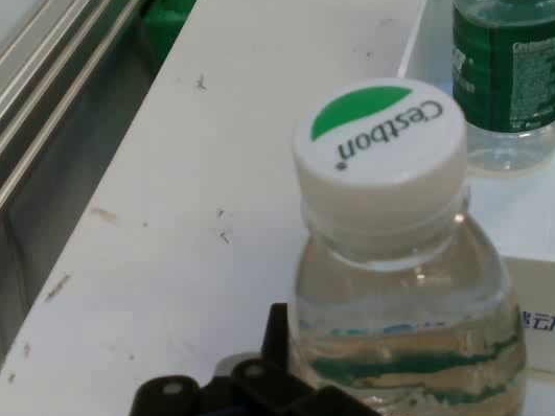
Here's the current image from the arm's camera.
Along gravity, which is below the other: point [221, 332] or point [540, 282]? Point [221, 332]
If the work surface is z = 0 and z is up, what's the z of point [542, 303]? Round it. About 5 cm
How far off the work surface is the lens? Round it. About 26 cm
